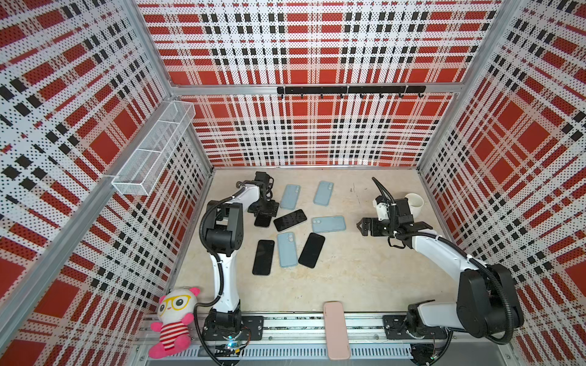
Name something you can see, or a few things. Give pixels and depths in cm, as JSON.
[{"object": "white wire basket", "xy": [179, 123], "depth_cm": 80.7}, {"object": "pink phone on rail", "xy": [336, 339], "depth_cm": 71.0}, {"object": "black hook rail", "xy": [402, 90], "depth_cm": 89.6}]
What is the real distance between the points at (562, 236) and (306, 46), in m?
0.95
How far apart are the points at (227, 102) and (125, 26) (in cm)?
37.6
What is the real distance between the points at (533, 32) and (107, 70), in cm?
123.9
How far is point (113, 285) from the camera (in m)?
0.66
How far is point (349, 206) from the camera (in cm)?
107.5
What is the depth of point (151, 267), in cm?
81.2
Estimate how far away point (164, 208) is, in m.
0.90
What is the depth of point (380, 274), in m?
0.86
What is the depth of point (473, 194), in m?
0.89
